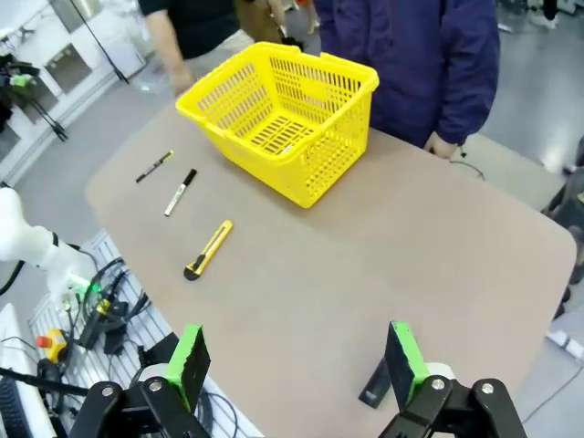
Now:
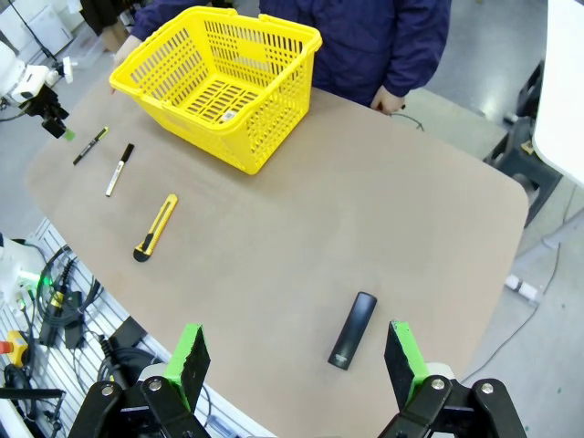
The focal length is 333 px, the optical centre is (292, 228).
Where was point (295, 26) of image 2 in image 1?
[353, 66]
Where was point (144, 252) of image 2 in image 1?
[194, 271]
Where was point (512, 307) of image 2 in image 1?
[557, 363]
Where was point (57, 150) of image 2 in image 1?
[122, 167]
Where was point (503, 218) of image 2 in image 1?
[550, 266]
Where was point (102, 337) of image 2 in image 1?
[141, 348]
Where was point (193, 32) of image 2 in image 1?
[259, 67]
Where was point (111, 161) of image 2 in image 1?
[173, 184]
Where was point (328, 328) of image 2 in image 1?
[363, 365]
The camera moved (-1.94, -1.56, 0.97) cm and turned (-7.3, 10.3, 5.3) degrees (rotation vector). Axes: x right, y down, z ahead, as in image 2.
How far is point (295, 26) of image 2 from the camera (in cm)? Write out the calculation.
Match in image 1: (353, 66)
Lens distortion: too large to triangulate
Depth ≈ 49.6 cm
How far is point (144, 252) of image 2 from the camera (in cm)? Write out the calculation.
Match in image 1: (194, 271)
Lens distortion: too large to triangulate
Depth ≈ 57.7 cm
